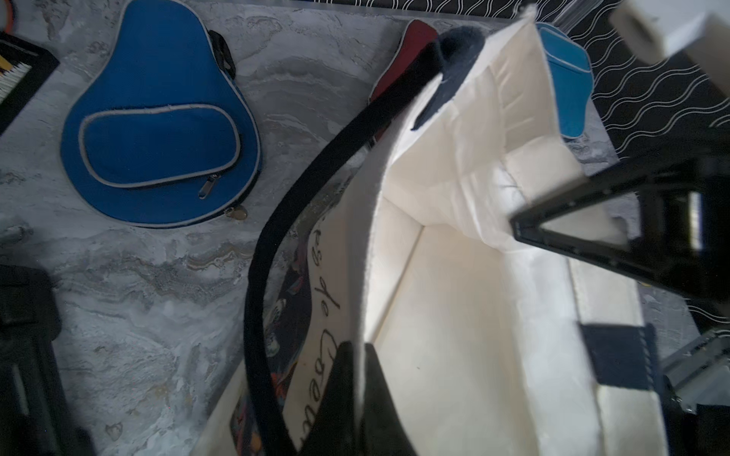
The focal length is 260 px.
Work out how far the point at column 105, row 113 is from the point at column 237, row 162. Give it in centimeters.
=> 13.1 cm
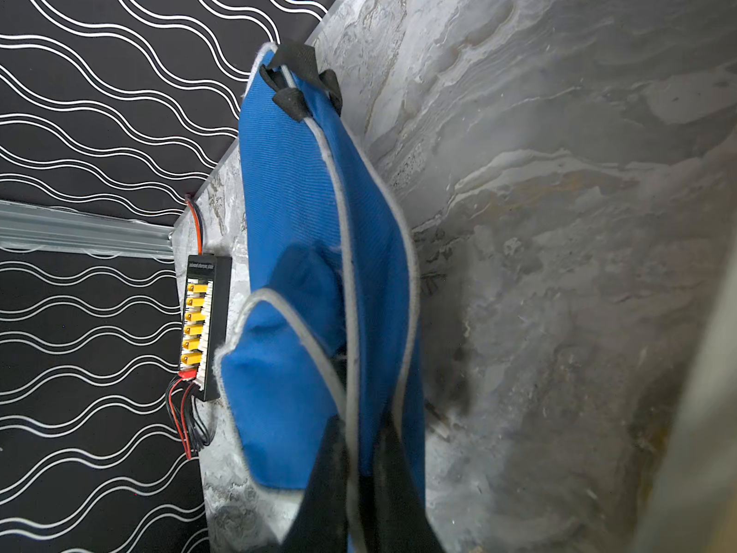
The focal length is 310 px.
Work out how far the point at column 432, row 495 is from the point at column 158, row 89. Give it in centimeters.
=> 41.2 cm
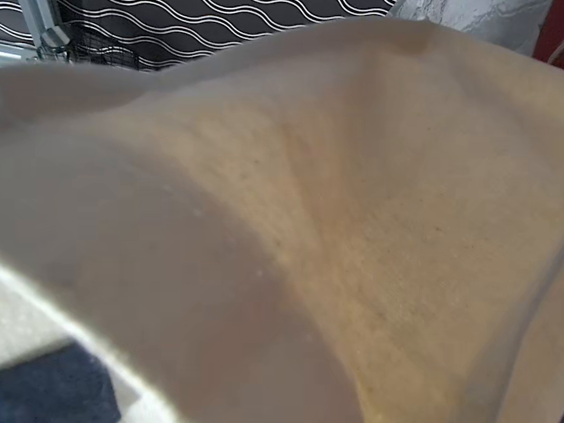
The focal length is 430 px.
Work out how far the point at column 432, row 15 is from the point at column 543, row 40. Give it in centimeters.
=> 21.6 cm
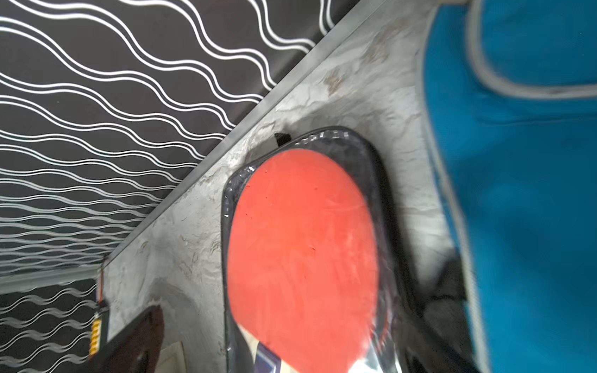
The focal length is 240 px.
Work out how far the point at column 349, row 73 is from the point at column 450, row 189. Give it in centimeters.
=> 11.5 cm
